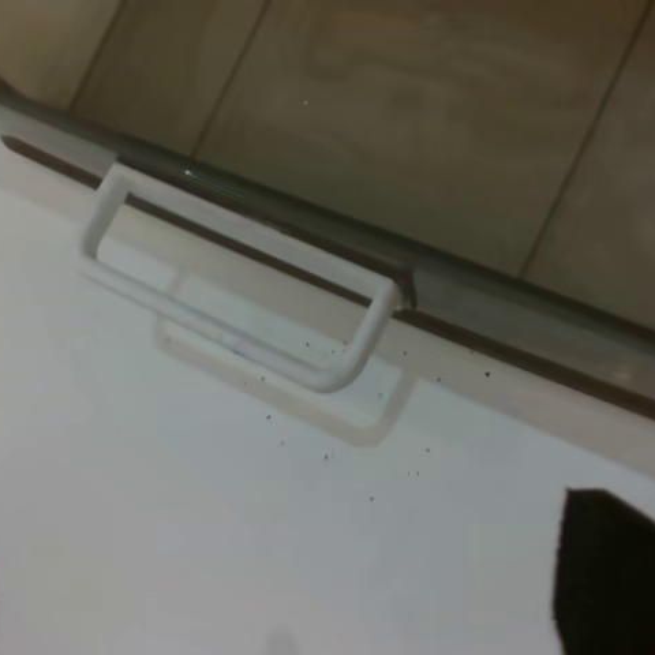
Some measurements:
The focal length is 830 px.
Q1. Shift the hand to face the drawer located at (422, 123): how much over and up or down (centimetres)?
A1. right: 6.9 centimeters, up: 2.5 centimeters

Q2. how much further does the gripper need to advance to be level with the drawer located at (422, 123)
Report lengths in centimetres.
A2. 21.3 centimeters

